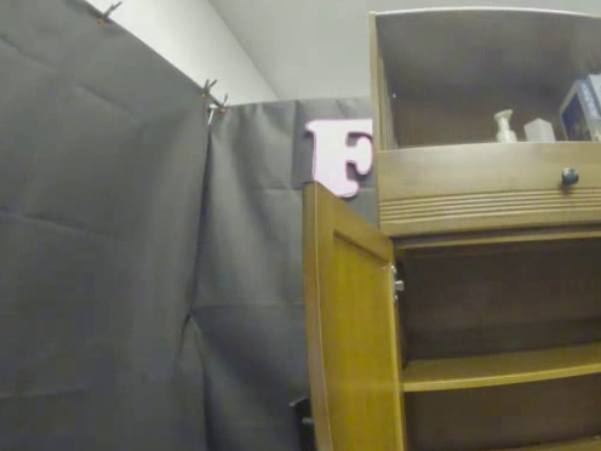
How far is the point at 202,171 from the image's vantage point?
1.407 m

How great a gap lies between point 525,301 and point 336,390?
66.9 cm

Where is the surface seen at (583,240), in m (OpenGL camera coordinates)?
(0.455, -0.015, -0.510)

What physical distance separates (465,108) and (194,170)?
3.047 ft

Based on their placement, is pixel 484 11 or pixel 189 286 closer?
pixel 484 11

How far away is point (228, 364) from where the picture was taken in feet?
3.597

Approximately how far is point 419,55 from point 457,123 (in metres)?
0.256

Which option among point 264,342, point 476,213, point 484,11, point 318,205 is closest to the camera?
point 318,205

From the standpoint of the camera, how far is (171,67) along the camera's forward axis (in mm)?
1403

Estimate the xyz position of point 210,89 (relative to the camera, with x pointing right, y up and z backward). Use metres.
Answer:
(-0.429, 0.684, -1.613)

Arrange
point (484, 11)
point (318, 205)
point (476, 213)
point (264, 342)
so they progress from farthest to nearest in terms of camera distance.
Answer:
point (264, 342)
point (484, 11)
point (476, 213)
point (318, 205)

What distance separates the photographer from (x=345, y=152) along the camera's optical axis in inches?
55.96

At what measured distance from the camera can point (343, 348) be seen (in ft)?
1.136

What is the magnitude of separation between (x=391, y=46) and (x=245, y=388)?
1161mm

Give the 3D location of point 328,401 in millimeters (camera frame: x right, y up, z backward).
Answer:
(17, -165, -292)

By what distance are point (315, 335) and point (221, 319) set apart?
91.5cm

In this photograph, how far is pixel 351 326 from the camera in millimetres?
376

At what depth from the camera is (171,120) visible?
1331mm

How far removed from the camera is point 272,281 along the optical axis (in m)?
1.218

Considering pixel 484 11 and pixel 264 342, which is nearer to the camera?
pixel 484 11

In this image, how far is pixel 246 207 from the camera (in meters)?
1.336

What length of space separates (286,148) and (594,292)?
3.838 ft
